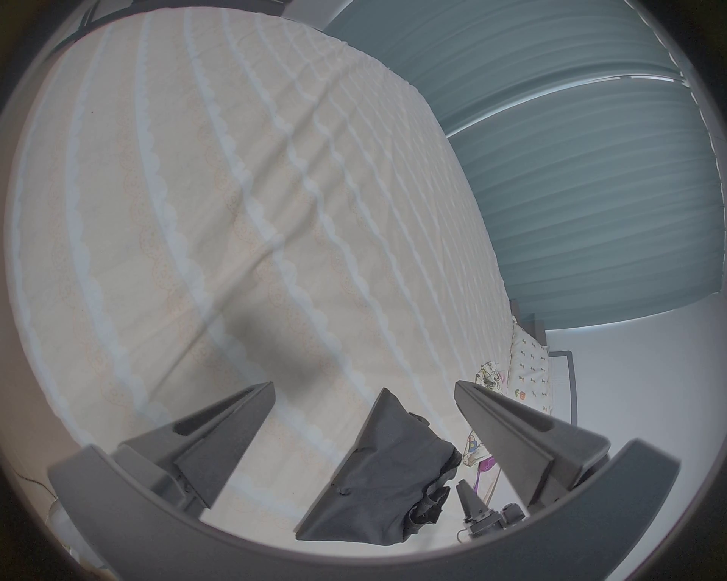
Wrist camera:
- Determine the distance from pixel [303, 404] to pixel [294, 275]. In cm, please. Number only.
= 12.3
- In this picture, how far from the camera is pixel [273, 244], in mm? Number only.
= 170
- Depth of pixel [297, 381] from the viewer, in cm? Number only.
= 16.7
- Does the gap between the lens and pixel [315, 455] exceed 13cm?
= Yes.
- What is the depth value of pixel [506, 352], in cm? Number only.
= 93.3
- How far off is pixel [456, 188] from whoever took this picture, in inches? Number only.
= 26.8
